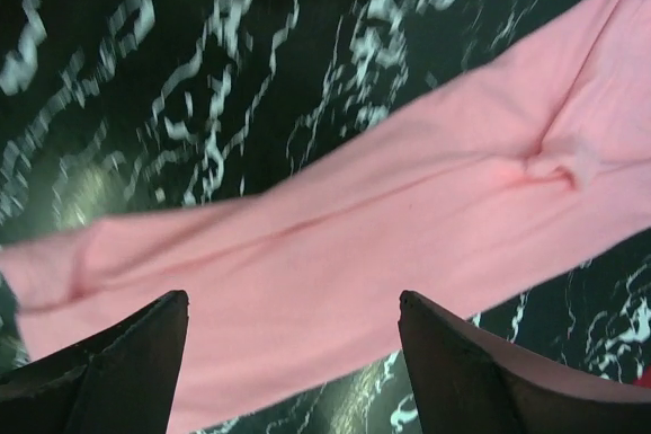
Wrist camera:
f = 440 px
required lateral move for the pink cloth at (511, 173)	Right
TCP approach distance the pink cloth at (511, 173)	18.8 centimetres
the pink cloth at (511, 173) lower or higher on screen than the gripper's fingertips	Higher
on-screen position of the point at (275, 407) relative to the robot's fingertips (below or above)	Below
